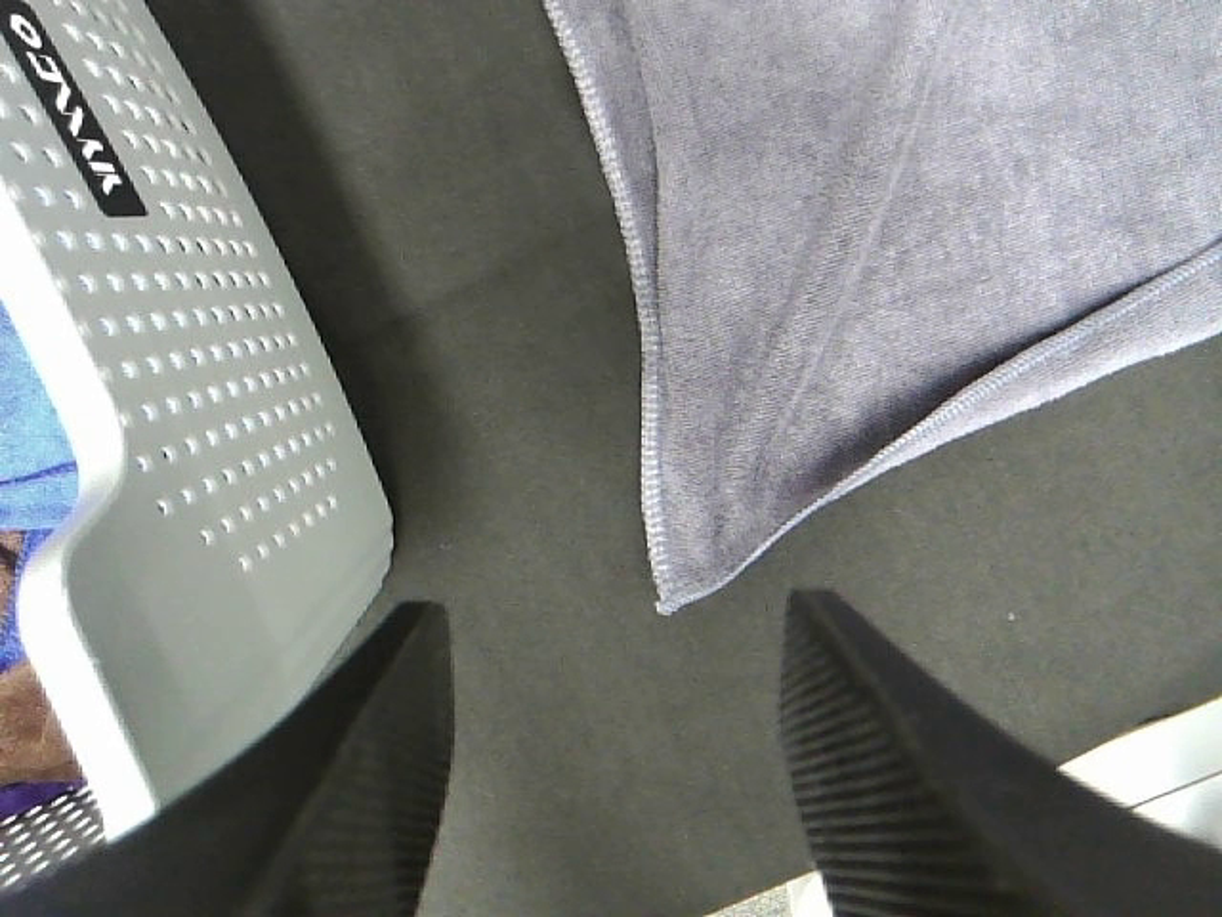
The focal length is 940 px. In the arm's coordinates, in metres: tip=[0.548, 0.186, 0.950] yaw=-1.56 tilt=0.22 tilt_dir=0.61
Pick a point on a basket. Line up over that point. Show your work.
Basket: pixel (210, 384)
Spot straight below the gripper: (672, 393)
Error right in the picture ≈ -0.115 m
Error up in the picture ≈ 0.015 m
Picture right, in the arm's axes = (cos(yaw), sin(yaw)) = (cos(-1.56), sin(-1.56)) = (0.011, -1.000)
Picture up, in the arm's axes = (-sin(yaw), cos(yaw)) = (1.000, 0.011)
Move = error right × picture right + error up × picture up = -0.115 × (0.011, -1.000) + 0.015 × (1.000, 0.011) = (0.014, 0.115) m
Target = tip + move = (0.548, 0.186) + (0.014, 0.115) = (0.562, 0.301) m
Distance to move = √(0.014² + 0.115²) = 0.116 m
Lined up before moving (within 0.02 m)? 0.116 ≥ 0.02, so no
